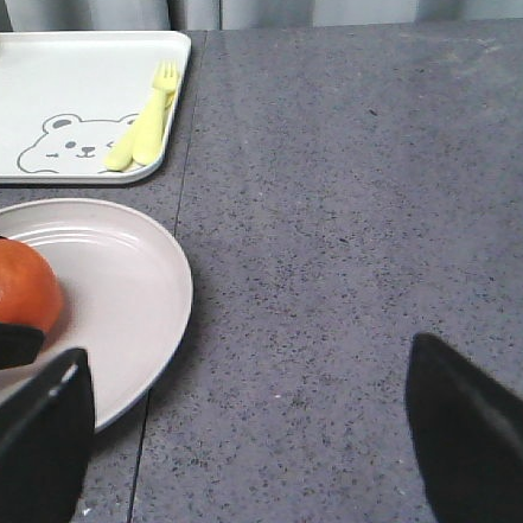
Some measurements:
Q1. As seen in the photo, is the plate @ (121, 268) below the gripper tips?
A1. No.

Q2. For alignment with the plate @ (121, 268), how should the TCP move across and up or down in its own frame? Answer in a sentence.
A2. To center the plate @ (121, 268) on the tool axis, the gripper moves 8.9 cm left and 9.6 cm down.

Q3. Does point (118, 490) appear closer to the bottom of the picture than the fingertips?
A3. Yes.

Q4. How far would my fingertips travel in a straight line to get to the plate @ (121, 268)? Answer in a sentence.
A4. The distance from the fingertips to the plate @ (121, 268) is 29.4 cm.

